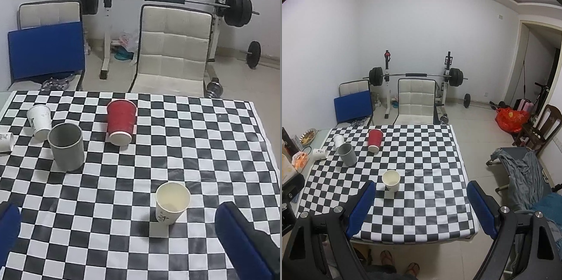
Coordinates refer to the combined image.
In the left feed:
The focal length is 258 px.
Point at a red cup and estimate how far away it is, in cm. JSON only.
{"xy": [121, 121], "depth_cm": 70.6}
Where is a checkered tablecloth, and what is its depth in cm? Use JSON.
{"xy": [115, 248], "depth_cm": 50.2}
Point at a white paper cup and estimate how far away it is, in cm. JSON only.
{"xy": [171, 202], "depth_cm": 54.7}
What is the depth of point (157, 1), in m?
2.091
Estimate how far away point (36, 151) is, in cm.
69.0
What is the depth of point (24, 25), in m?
1.492
